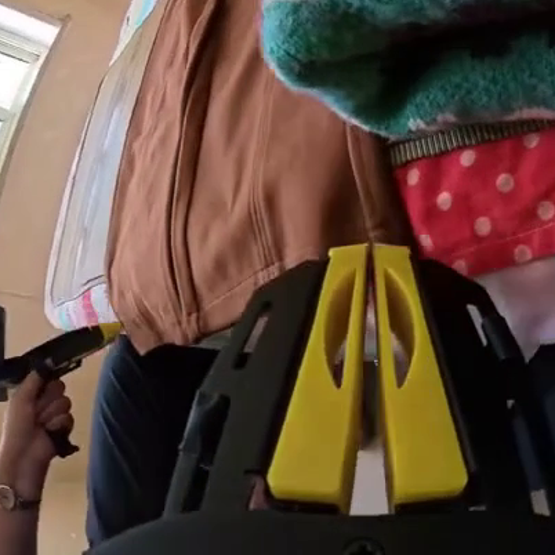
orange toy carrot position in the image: Not visible
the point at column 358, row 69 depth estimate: 12.6 centimeters
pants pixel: column 213, row 135
